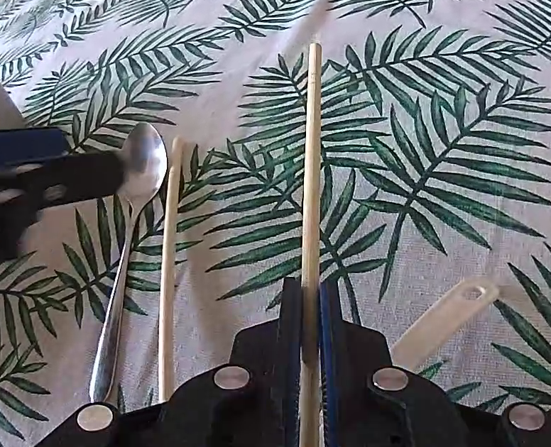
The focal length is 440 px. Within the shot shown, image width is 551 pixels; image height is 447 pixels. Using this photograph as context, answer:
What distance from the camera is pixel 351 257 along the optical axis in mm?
173

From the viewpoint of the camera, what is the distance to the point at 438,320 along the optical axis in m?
0.150

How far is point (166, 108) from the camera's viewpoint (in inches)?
10.12

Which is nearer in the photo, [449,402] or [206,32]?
[449,402]

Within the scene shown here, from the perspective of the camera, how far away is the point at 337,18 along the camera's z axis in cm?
27.7

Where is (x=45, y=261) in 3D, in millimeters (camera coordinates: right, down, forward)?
(-122, 22, 209)

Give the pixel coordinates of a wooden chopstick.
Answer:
[312,160]

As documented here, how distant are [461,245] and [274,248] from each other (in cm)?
7.7

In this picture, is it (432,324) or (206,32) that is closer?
(432,324)

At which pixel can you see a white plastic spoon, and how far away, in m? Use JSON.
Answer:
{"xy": [444, 310], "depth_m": 0.151}

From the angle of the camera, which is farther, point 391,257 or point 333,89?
point 333,89

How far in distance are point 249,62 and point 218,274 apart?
0.149m

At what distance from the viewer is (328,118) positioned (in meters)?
0.221

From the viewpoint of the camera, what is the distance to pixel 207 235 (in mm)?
195

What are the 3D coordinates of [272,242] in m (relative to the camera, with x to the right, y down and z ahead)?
(-0.001, 0.008, 0.186)

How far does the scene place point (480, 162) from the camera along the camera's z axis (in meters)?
0.184

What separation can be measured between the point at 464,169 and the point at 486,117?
0.036m

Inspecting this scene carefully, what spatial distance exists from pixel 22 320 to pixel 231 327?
0.371 feet

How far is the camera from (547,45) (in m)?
0.221
